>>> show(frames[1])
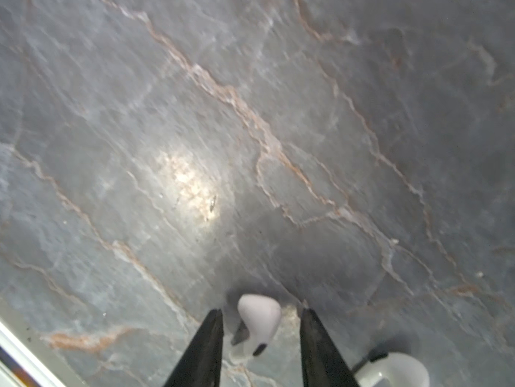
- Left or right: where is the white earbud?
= right
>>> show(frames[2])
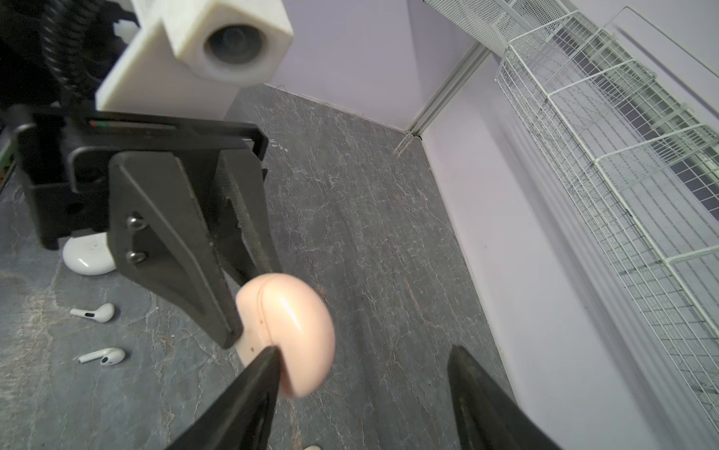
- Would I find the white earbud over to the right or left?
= left
